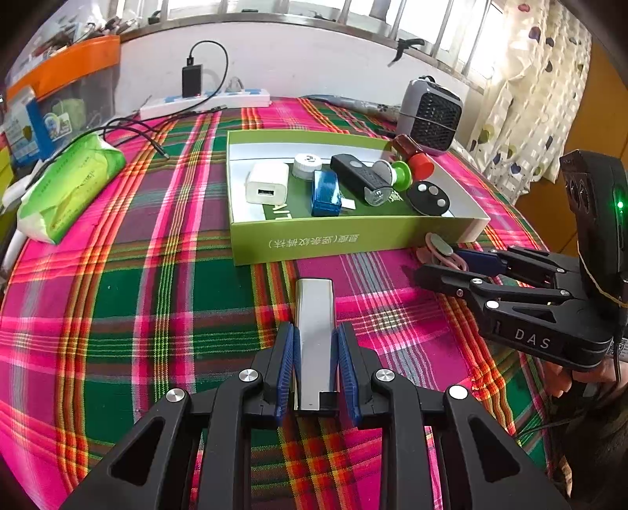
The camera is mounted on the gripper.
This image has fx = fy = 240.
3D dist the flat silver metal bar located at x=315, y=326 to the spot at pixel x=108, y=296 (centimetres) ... 13.4
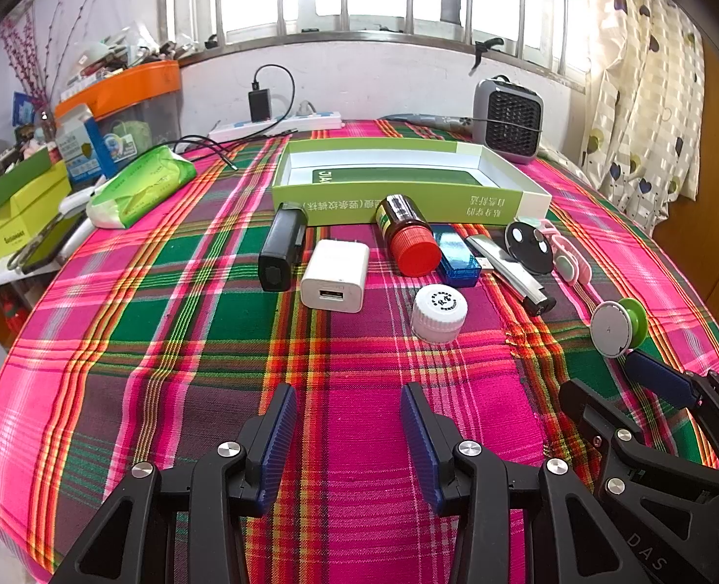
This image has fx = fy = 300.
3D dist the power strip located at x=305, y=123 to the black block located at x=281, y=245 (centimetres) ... 43.5
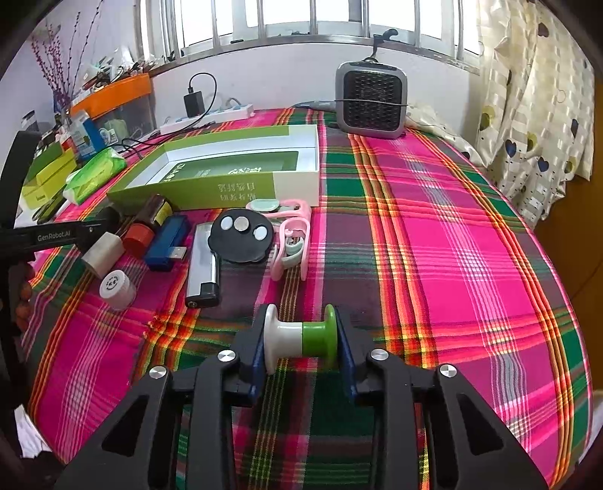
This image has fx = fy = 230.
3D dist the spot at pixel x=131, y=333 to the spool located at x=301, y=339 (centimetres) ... 11.6
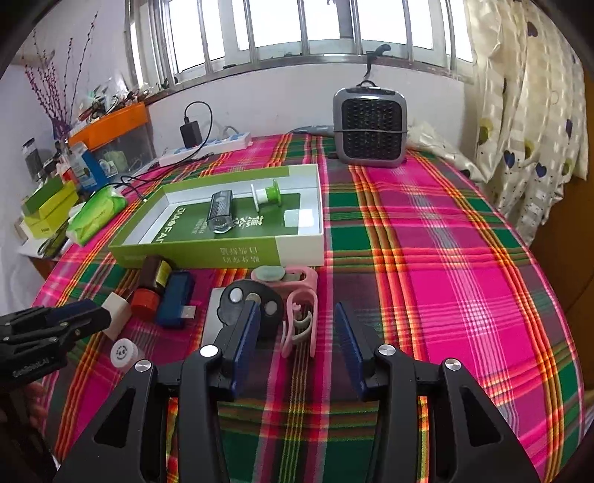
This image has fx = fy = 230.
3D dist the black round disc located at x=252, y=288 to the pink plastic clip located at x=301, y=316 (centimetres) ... 3.9
